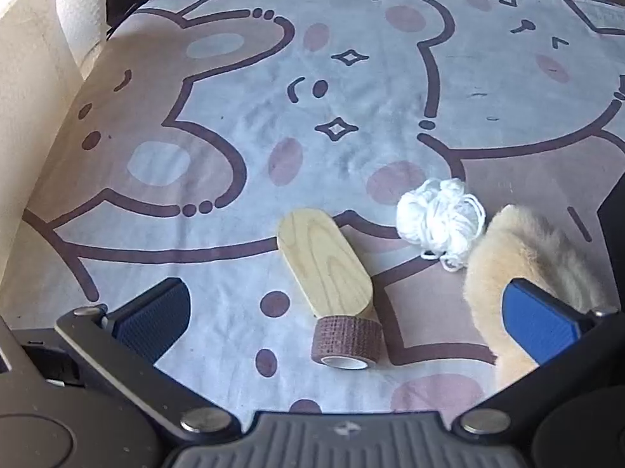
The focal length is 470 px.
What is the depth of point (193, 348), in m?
0.308
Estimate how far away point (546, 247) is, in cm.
27.2
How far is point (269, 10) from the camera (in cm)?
53.6
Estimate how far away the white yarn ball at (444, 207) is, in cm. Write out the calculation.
Actual size ~ 6.0 cm
Opposite edges: (420, 253), (460, 180)
Size in the image = sqrt((460 - 420)**2 + (253 - 180)**2) = 83 px
Depth = focal length * actual size / size in the image = 470 * 6.0 / 83 = 34.0 cm
